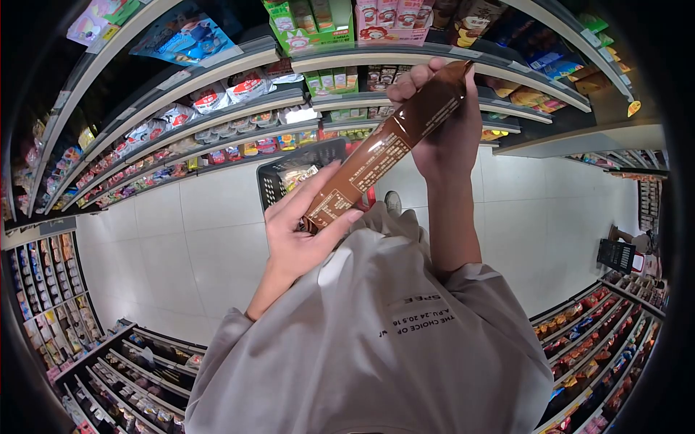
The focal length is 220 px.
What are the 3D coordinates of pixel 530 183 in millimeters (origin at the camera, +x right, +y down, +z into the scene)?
(1704, -397, 1369)

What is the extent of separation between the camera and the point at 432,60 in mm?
142

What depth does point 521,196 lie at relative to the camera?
54.26 inches

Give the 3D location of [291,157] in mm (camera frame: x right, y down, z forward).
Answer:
(-213, -338, 1007)

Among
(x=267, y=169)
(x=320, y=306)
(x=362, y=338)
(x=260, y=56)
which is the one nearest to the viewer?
(x=362, y=338)

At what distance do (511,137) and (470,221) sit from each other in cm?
134.0

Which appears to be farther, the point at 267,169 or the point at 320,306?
the point at 267,169

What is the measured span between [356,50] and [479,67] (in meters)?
0.355

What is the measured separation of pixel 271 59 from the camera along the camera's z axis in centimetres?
36.9

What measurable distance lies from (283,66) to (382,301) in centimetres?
68.6

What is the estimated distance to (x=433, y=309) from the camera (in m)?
0.227

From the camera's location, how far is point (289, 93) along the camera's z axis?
60.2cm

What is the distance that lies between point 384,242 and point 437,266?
10.0cm

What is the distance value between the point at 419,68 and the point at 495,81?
0.827 meters

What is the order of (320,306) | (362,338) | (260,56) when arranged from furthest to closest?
(260,56) → (320,306) → (362,338)

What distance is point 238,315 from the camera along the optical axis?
0.330m

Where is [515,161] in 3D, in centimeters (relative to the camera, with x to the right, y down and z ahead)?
(144.9, -54.4, 130.8)

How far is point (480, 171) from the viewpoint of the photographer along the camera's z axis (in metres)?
1.281

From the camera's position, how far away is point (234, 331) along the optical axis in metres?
0.304

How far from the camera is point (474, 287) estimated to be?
27.5 centimetres

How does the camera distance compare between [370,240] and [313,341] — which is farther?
[370,240]

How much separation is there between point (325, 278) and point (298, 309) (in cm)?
6.8

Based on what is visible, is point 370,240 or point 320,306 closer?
point 320,306
